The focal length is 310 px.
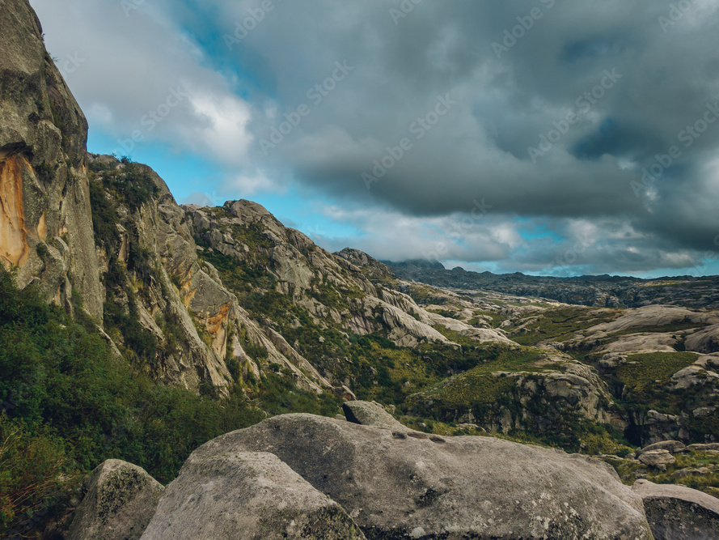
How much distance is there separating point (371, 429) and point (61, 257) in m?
23.8

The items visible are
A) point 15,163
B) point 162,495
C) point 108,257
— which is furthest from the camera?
point 108,257

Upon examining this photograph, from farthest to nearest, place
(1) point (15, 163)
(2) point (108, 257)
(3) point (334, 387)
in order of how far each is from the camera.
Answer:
1. (3) point (334, 387)
2. (2) point (108, 257)
3. (1) point (15, 163)

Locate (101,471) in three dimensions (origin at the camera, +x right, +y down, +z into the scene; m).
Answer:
(-8.67, 6.75, 10.23)

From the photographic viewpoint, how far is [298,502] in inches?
288

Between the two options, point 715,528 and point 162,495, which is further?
point 715,528

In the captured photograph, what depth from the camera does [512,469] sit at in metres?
12.4

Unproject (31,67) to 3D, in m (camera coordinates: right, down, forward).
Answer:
(-20.76, -12.80, 19.21)

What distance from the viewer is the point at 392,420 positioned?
30.7 m

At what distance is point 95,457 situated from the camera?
44.2ft

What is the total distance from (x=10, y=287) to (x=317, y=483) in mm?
18957

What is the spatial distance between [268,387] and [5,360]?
4113 centimetres

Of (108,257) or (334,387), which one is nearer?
(108,257)

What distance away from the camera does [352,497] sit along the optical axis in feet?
37.4

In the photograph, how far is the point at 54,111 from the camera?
74.7 feet

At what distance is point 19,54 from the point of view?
726 inches

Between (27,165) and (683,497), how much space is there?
38553mm

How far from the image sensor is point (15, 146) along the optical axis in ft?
58.4

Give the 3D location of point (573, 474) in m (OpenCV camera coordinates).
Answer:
(8.36, 8.00, 12.37)

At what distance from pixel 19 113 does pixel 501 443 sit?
3228 centimetres

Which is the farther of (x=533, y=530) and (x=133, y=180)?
(x=133, y=180)

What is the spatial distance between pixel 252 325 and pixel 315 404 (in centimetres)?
2277

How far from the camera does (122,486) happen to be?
10180 mm
